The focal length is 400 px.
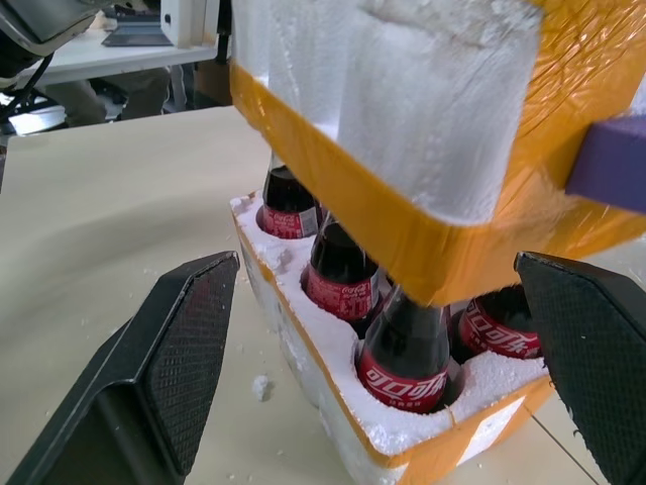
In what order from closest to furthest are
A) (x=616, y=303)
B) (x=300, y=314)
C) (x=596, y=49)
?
1. (x=616, y=303)
2. (x=596, y=49)
3. (x=300, y=314)

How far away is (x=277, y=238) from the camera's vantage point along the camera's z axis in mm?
317

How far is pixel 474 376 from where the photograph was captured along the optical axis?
8.69 inches

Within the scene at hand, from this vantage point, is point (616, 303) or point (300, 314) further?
point (300, 314)

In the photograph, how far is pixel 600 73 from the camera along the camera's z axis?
97 millimetres

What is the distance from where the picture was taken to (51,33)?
25.7cm

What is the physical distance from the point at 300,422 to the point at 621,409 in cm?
25.2

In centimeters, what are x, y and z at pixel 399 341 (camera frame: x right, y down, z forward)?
(3.9, 5.0, 19.8)

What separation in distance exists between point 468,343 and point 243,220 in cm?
20.0

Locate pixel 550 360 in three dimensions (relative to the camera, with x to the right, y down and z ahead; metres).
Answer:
(0.051, 0.026, 0.088)

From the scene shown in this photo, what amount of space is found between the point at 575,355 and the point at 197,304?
0.243ft

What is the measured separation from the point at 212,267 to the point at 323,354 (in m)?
0.157

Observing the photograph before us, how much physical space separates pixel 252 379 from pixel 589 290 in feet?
0.920

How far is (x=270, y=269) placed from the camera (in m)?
0.286

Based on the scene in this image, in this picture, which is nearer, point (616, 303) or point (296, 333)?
point (616, 303)

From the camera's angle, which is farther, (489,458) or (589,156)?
(489,458)

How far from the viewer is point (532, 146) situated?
10.0 centimetres

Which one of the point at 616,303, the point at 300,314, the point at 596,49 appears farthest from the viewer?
the point at 300,314

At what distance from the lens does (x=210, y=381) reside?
80mm

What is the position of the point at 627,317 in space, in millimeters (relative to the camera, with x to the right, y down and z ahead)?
(51, 13, 66)

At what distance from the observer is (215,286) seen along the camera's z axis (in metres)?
0.085

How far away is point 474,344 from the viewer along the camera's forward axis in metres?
0.248
